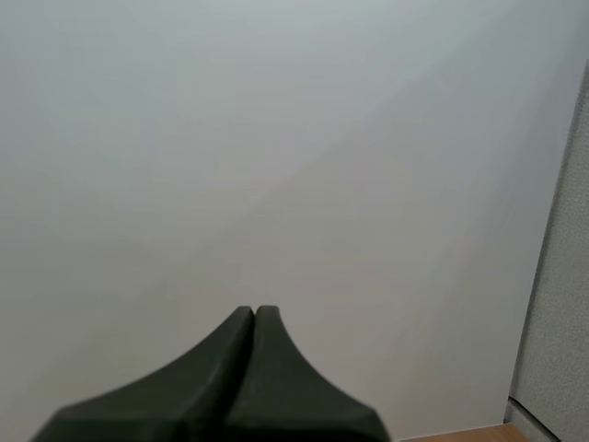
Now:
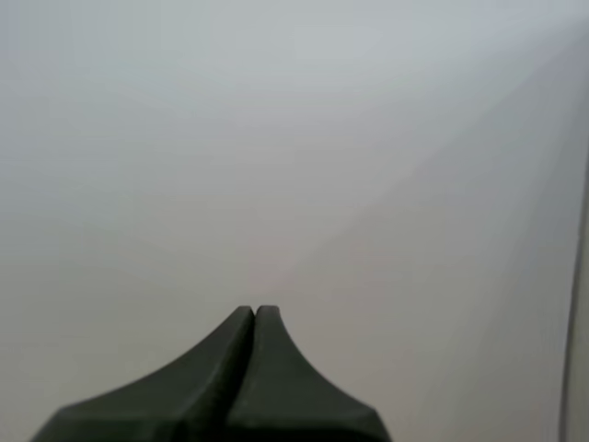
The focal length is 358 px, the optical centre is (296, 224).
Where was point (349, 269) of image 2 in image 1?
[339, 214]
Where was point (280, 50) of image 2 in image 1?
out of view
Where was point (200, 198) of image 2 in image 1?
[171, 130]
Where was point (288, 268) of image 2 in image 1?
[272, 212]
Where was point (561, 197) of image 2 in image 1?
[571, 141]
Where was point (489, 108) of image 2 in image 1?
[504, 34]
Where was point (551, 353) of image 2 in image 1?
[540, 303]
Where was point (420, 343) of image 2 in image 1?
[409, 293]
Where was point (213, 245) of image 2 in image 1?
[188, 185]
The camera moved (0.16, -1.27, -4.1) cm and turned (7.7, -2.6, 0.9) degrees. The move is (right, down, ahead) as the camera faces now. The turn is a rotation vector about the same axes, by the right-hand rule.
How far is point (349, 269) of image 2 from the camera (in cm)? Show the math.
Same point in image 1: (339, 214)
Lens distortion: small
With the camera's turn undone = (339, 214) rotated by (-7.7, 2.6, -0.9) degrees = (356, 262)
Disparity in x = 356 - 349 = 7 px, too small to triangulate
Depth: about 43.7 cm
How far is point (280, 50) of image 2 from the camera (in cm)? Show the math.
Same point in image 1: out of view, so can't triangulate
Depth: about 39.4 cm
